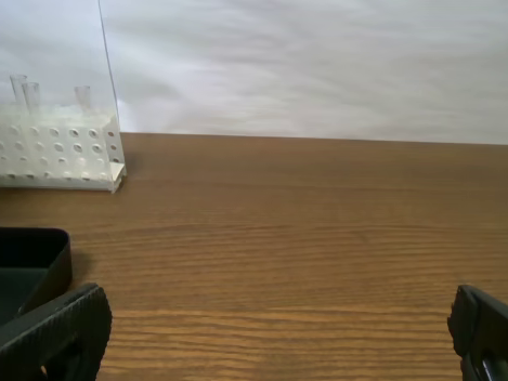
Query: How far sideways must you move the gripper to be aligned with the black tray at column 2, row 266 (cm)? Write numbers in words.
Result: left twenty-six centimetres
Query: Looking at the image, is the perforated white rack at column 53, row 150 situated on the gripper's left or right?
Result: left
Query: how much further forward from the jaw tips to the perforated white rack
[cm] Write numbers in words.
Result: thirty-two centimetres
